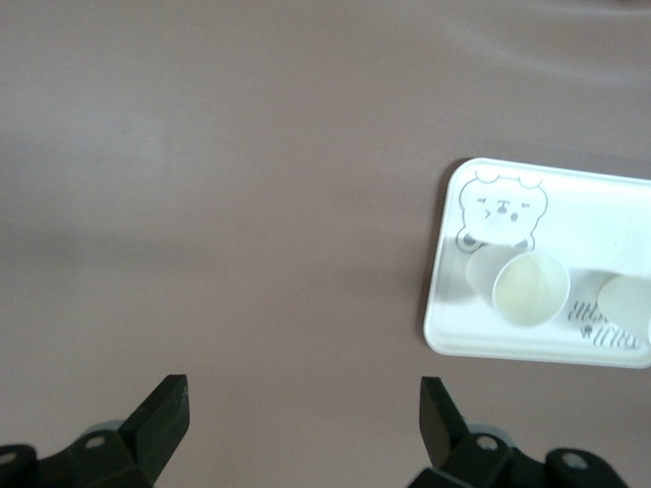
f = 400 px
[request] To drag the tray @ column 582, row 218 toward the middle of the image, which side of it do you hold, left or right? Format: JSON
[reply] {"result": "left"}
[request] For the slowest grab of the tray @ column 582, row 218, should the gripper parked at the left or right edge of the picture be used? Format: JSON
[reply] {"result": "left"}
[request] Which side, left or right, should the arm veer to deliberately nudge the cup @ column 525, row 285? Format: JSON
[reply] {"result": "right"}
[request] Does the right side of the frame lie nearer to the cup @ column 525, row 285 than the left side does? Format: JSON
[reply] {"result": "yes"}
